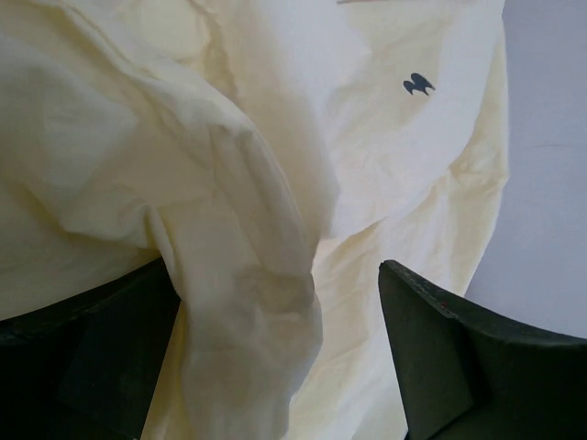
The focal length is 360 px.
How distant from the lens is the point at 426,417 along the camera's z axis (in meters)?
0.096

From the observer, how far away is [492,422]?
6.9 centimetres

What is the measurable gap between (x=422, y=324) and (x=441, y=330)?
1.2 centimetres

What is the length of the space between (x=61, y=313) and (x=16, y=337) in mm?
20

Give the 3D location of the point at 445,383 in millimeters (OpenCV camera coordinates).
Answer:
(36, 38, 85)

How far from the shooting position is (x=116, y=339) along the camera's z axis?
0.095 m

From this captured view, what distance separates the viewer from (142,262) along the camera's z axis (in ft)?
0.414

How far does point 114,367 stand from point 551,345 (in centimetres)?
9.8

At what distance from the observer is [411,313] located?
0.355 ft

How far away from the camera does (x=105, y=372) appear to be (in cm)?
9.1

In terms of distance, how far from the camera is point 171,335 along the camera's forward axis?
0.133 m

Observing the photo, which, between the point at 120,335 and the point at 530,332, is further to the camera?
the point at 120,335

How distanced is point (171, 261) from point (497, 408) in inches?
3.87

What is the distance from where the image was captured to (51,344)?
7.0 cm

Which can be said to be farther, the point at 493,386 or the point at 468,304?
the point at 468,304

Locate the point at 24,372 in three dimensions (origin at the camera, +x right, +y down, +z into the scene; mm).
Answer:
(-48, 26, 63)

